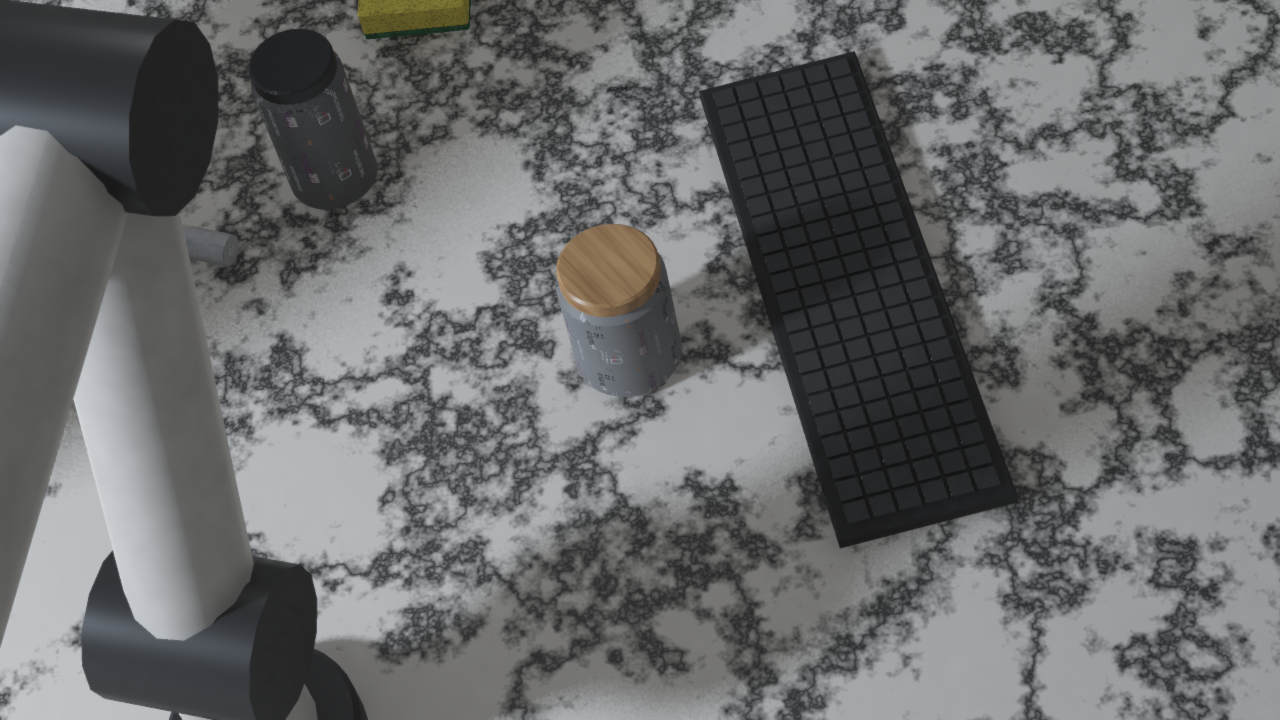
How far is the jar at (618,310) located from the keyboard at (854,303), in m? Just the number. 0.20
Kindly provide the distance between the battery at (211,245) and the point at (169,408). Report lengths in m. Just the number. 0.55
What's the straight distance from the point at (187,535) over to the point at (1038,112), in m? Just the number. 0.81
Determine whether the battery at (211,245) is positioned farther from the camera than the point at (169,408). Write 1 for yes and 0 for no. 1
The jar at (618,310) vs the point at (46,358), which is nearer the lens? point at (46,358)
Is the point at (187,535) more in the foreground than the point at (573,275)? Write 1 for yes and 0 for no. 1
i need the depth for the keyboard at (854,303)
Report lengths in m. Just the number. 1.80
From this vantage point, how far off is the point at (882,205), in m? Just the number. 1.85
